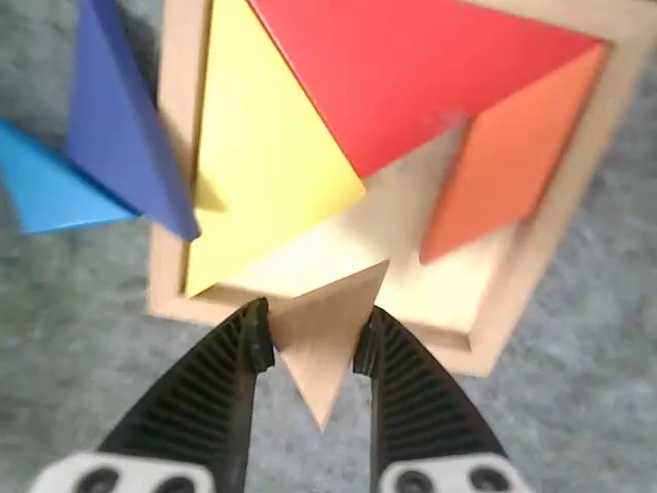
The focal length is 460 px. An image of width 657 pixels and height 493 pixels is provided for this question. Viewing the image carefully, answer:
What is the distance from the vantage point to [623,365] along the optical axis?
178mm

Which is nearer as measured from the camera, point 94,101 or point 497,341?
point 94,101

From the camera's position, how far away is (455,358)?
0.545 ft

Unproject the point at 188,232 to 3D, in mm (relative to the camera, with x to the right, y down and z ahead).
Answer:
(-38, -2, 130)

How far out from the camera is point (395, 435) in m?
0.086

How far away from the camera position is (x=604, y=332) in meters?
0.172

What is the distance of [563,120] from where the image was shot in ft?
0.416

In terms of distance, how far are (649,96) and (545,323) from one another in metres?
0.082

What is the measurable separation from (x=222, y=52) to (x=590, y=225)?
12.5 cm

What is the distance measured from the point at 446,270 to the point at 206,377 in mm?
93

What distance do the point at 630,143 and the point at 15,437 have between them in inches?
10.88

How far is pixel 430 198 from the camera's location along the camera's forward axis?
0.475 ft

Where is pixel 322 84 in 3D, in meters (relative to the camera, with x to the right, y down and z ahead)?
(0.000, -0.042, 0.125)

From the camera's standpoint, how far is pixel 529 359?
0.587 ft

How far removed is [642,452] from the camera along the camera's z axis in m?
0.200

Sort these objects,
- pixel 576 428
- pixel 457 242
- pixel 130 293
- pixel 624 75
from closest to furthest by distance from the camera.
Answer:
1. pixel 624 75
2. pixel 457 242
3. pixel 130 293
4. pixel 576 428
